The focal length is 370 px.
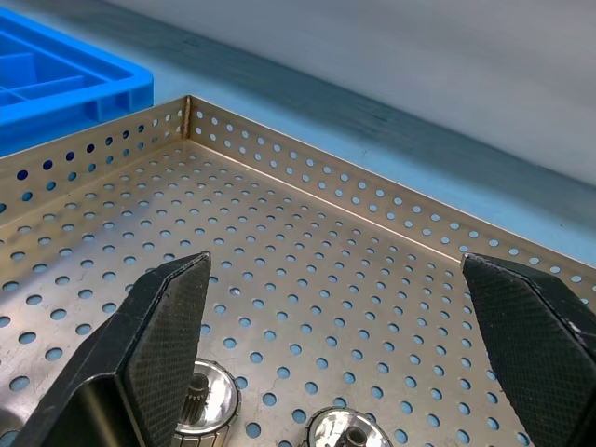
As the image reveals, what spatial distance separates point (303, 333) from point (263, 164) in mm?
165

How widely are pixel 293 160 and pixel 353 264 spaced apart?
4.15 inches

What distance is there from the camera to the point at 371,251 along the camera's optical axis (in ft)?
0.908

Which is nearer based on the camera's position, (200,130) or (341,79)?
(200,130)

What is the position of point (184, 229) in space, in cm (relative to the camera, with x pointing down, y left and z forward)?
(0.3, 7.2, 24.3)

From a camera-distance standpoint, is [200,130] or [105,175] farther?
[200,130]

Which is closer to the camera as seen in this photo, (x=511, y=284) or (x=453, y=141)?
(x=511, y=284)

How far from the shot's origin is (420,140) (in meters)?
0.461

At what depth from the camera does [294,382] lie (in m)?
0.179

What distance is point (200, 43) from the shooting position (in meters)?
0.561

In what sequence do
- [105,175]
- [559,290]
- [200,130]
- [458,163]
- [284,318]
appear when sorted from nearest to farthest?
1. [559,290]
2. [284,318]
3. [105,175]
4. [200,130]
5. [458,163]

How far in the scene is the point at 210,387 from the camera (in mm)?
149

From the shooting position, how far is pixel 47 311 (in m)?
0.175

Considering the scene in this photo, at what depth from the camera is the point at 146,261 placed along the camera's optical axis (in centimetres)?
21.5

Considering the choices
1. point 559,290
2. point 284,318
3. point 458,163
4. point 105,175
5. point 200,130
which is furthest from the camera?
point 458,163

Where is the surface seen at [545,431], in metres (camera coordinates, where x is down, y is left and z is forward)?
(0.038, -0.046, 0.067)

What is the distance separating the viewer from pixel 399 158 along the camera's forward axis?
0.402m

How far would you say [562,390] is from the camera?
0.207 ft

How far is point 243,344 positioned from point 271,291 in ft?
0.133

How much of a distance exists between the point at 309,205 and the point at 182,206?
0.331 ft

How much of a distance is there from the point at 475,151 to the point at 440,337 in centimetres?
33.9

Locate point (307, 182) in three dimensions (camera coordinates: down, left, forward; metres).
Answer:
(-0.036, -0.012, 0.312)
